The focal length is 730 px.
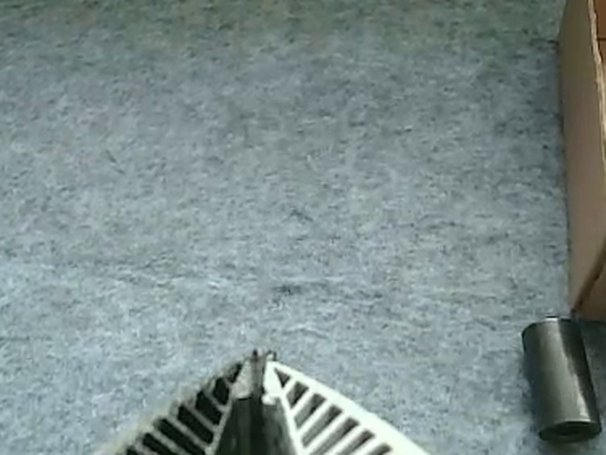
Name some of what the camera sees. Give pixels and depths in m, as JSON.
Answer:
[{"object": "box", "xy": [593, 112], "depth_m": 0.236}, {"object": "loose sleeve", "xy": [560, 379], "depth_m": 0.212}]

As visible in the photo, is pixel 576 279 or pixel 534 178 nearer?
pixel 576 279

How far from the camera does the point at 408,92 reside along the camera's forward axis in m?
0.313

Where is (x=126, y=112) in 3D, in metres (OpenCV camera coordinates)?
(-0.077, -0.050, 0.319)

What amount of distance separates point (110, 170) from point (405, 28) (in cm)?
14.9

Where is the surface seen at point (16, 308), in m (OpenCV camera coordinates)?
(-0.102, 0.029, 0.260)

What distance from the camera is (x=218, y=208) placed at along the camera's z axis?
28.1 cm

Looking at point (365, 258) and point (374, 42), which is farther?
point (374, 42)

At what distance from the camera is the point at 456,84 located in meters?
0.314

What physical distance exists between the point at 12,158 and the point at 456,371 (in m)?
0.201

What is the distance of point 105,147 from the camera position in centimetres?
30.6

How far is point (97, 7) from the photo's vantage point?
0.367 metres

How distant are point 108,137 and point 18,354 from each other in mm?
103

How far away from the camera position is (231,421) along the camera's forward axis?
11.3cm

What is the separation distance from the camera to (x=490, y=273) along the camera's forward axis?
254 millimetres

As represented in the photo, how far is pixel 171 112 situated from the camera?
0.316 m

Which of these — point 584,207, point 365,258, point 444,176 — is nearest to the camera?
point 584,207

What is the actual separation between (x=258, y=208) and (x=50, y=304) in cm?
8.4
